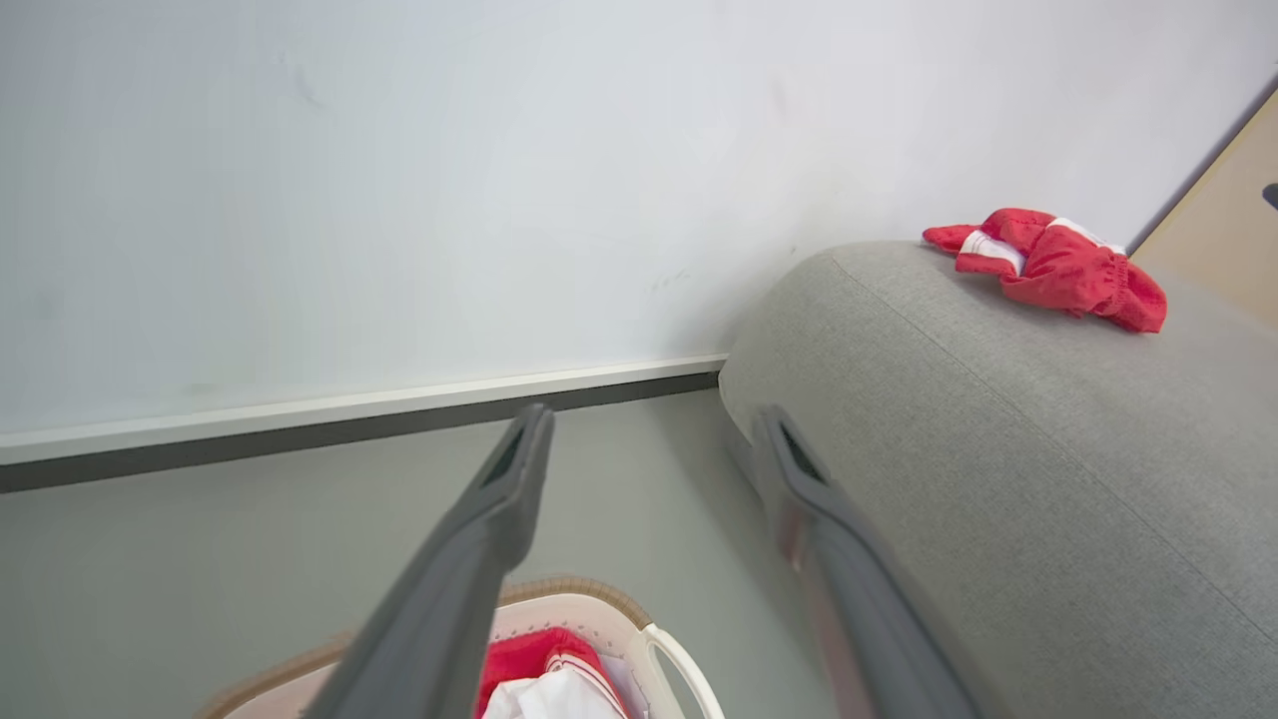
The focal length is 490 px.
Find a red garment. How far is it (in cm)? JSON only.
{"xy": [1071, 273], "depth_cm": 39.8}
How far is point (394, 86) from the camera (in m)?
0.36
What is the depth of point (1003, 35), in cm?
58.1
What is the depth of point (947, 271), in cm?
48.3
